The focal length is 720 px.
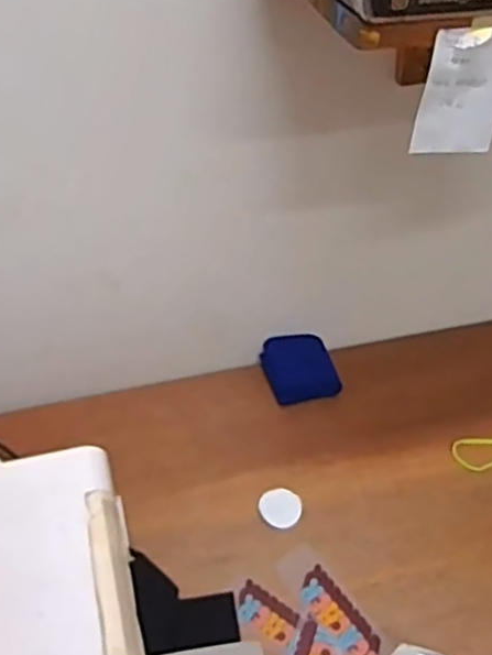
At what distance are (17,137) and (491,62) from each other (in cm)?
60.6

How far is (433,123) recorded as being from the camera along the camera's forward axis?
24.51 inches

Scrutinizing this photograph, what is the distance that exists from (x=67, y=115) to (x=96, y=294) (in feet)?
0.841

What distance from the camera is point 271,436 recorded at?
1.112 m

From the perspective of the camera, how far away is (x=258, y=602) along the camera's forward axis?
90.0cm

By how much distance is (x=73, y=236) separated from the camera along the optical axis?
1027 mm

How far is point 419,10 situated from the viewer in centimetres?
55.6

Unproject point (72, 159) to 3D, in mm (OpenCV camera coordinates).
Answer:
(-226, -219, 982)

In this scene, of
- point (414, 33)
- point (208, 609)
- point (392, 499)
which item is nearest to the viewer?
point (414, 33)

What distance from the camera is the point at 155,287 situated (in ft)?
3.629

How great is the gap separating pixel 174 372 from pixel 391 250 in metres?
0.405

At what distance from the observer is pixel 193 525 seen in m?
0.983

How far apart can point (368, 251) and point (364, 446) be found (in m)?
0.310

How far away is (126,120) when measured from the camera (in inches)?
38.28

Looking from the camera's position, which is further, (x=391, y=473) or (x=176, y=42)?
(x=391, y=473)

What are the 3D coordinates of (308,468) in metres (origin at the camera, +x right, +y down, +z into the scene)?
(0.096, 0.213, 1.062)

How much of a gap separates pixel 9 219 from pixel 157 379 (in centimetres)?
34.1

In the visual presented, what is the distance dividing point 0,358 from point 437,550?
694mm

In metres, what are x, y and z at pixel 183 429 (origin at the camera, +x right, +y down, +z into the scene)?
(-0.095, 0.162, 1.122)

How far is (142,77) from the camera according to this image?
94.9 cm

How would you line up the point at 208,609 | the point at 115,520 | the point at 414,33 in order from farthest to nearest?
the point at 208,609 → the point at 115,520 → the point at 414,33

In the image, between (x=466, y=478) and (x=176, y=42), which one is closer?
(x=176, y=42)
